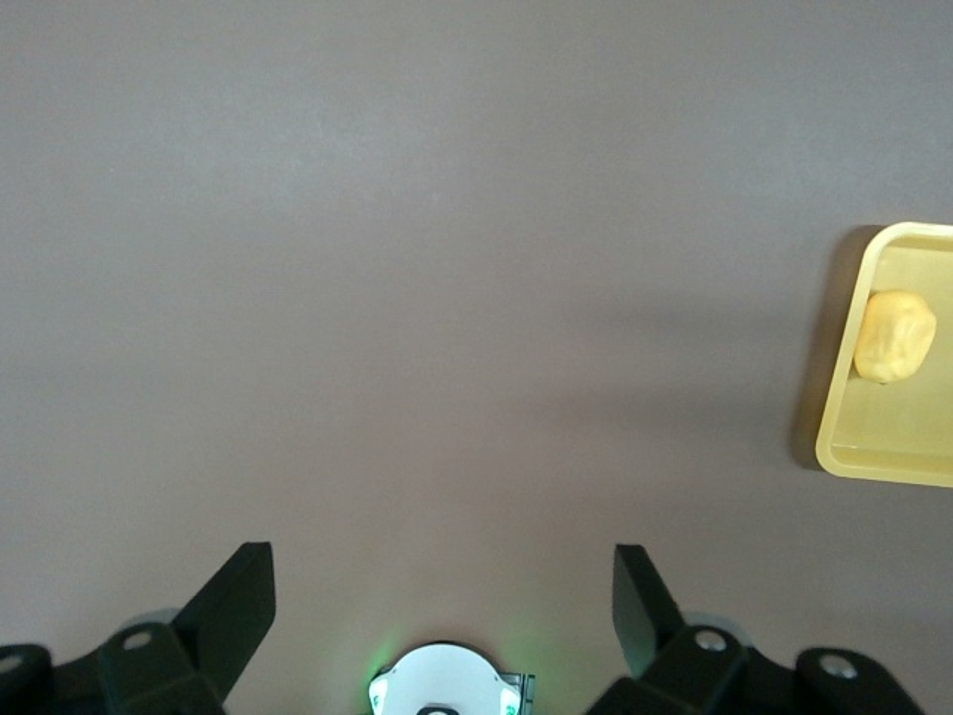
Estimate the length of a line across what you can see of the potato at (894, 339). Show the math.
Physical size ≈ 9.0 cm
Edges: (884, 383), (906, 292)
Size in the image = √((906 - 884)² + (383 - 292)²) = 94 px
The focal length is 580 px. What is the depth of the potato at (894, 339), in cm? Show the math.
Distance from the camera = focal length × physical size / size in the image = 580 × 9.0 / 94 = 55.5 cm
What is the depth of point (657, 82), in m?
0.541
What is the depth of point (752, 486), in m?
0.632
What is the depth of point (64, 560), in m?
0.703
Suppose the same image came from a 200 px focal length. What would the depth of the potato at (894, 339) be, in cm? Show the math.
Distance from the camera = focal length × physical size / size in the image = 200 × 9.0 / 94 = 19.1 cm
